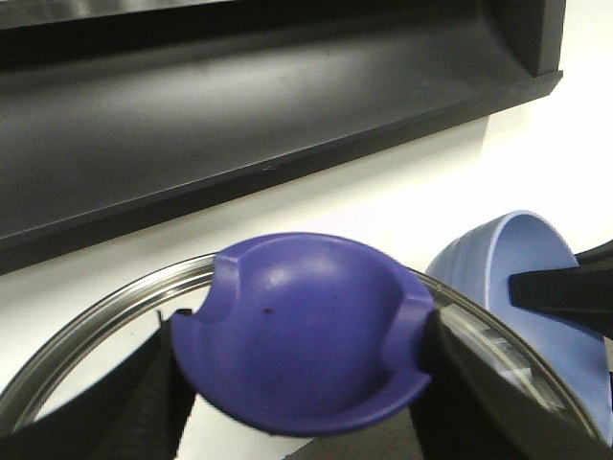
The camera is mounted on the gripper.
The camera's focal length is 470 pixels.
### Judge whether pixel [354, 108] lies more than 0.2 meters away from the camera. True or false?
True.

### What's the depth to pixel [323, 385], in m?
0.100

### If I'm looking through this camera, how far away is pixel [414, 138], in m?
0.383

### Between pixel [278, 360] and pixel [410, 320], what's the distance, in m?
0.032

### Tell me the distance from the camera to pixel [278, 360]. Measure in m.
0.104

### Hey, which is nearer the camera, pixel [410, 320] or pixel [74, 223]?
pixel [410, 320]

### Checking: how far is pixel [490, 289] from my camera right now, in m?
0.335

### Between pixel [414, 138] and pixel [323, 385], how far is it, in m?
0.311

